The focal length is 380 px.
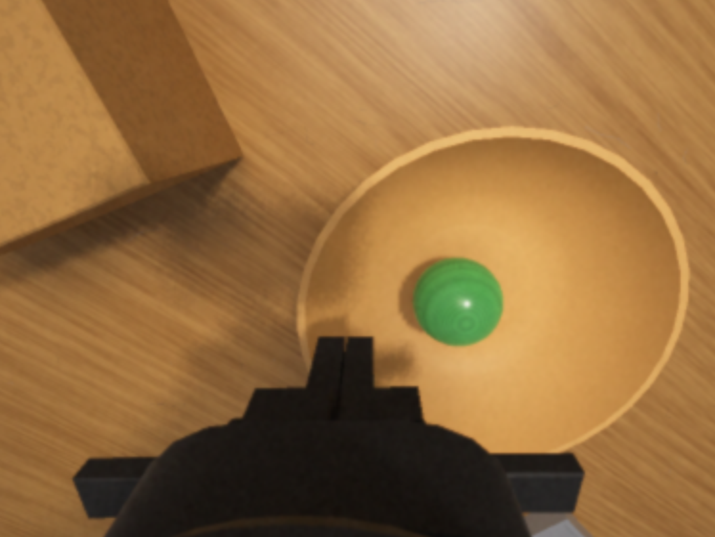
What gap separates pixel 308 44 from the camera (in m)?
0.153

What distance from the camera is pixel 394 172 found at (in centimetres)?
12.9

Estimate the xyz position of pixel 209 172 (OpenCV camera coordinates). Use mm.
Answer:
(-68, -45, 176)

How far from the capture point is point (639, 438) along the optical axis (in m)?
0.220

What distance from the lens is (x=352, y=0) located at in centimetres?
14.6

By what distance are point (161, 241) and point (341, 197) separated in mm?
92

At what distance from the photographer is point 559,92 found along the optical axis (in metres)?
0.153

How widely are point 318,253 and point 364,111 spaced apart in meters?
0.068

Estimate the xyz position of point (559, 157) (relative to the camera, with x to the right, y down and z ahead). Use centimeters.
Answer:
(7.2, -4.0, 13.0)

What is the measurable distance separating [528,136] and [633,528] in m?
0.288

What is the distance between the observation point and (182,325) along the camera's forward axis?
20.8 cm

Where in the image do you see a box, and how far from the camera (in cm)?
[25, 83], 9.4 cm

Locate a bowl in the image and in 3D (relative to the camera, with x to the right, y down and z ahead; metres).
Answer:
(551, 262), at (0.093, -0.003, 0.176)

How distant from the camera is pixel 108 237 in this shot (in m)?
0.191

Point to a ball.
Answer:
(457, 302)

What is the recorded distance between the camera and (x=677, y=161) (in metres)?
0.160
